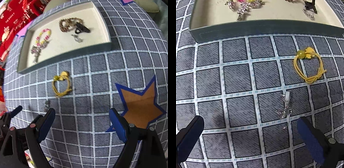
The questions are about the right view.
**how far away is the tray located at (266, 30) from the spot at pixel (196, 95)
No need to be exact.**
around 0.14 m

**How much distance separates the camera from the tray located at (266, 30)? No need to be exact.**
around 0.15 m

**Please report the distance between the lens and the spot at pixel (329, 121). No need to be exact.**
around 0.14 m

